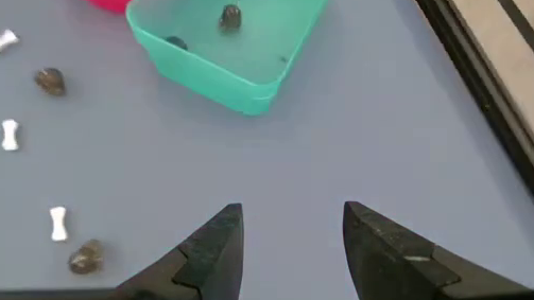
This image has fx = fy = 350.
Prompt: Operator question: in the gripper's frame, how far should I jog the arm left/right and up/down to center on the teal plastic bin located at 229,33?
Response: Shift 0.038m left and 0.060m up.

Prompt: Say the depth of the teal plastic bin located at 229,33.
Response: 0.326m, roughly.

